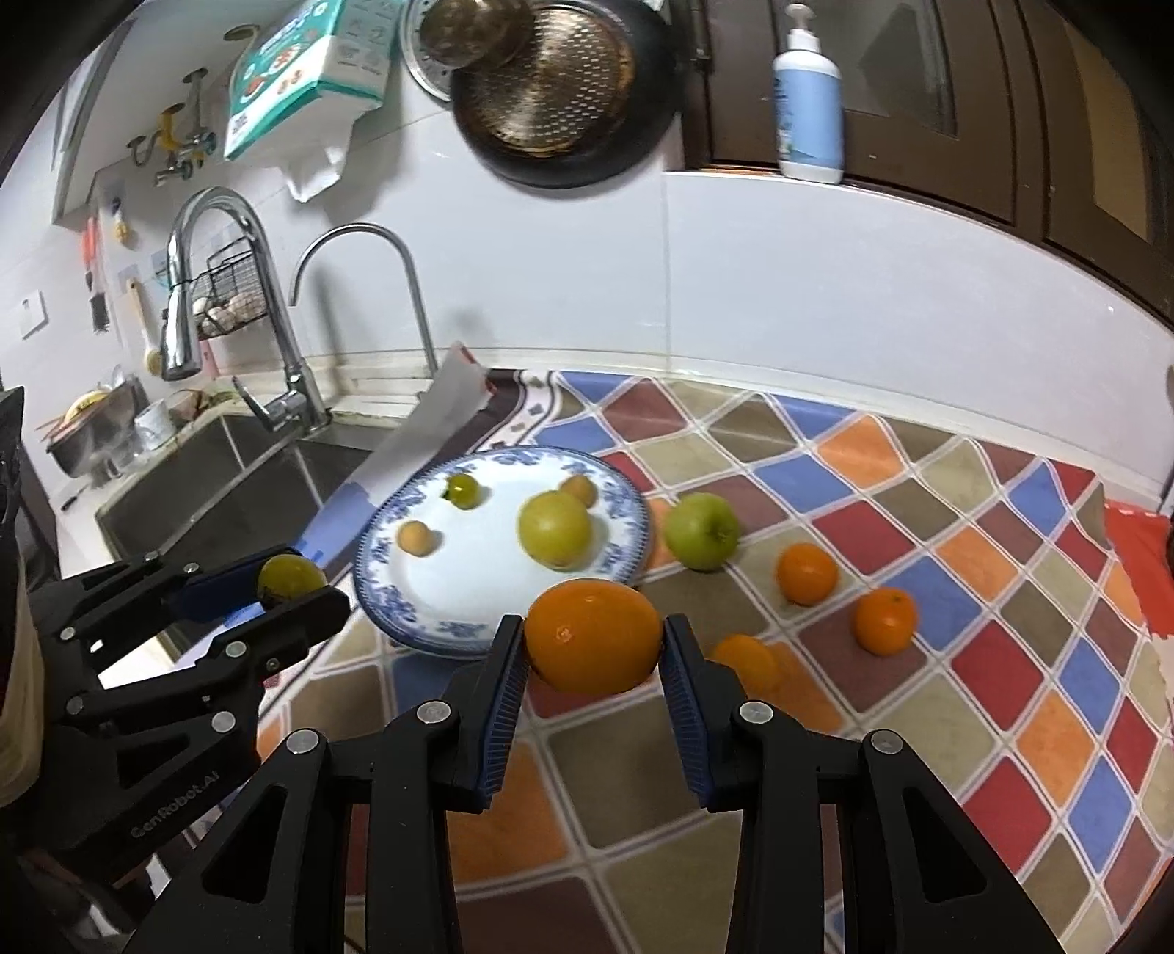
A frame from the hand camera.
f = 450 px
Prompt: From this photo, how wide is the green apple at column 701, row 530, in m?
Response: 0.050 m.

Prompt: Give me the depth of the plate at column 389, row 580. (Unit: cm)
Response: 29.3 cm.

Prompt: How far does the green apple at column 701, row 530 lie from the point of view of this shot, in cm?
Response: 26.9 cm.

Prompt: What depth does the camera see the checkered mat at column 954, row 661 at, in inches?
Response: 8.1 in.

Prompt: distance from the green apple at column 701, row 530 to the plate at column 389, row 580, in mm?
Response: 213 mm.

